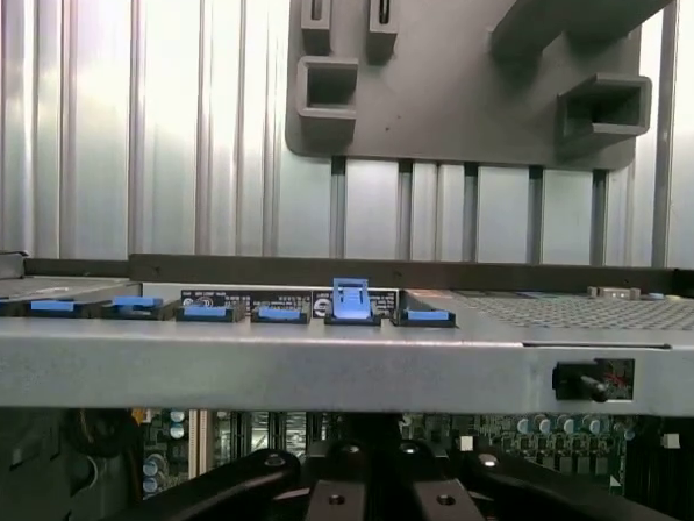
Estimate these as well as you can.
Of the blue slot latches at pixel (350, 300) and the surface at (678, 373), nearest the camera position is the surface at (678, 373).
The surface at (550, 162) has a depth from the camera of 27.2 centimetres.
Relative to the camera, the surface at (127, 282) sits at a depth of 24.6 centimetres.
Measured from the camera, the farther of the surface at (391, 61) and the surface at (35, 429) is the surface at (391, 61).
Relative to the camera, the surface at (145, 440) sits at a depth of 24.9 centimetres.
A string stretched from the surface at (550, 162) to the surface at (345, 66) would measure 13.5 centimetres.
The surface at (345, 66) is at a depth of 22.6 centimetres.
